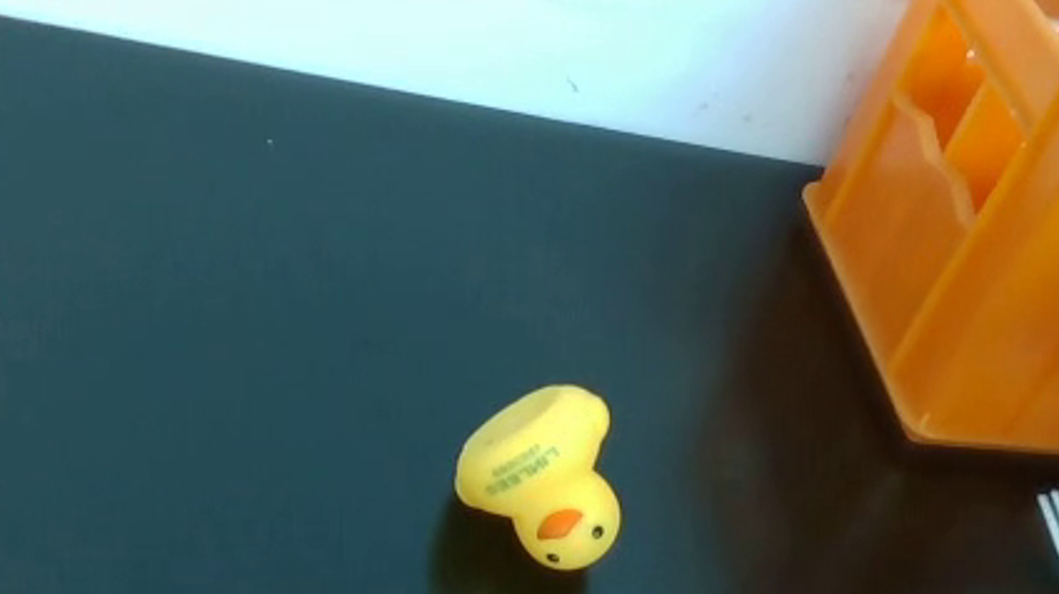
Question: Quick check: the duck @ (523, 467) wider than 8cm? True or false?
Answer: False

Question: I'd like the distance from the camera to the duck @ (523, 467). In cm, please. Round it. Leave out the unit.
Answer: 42

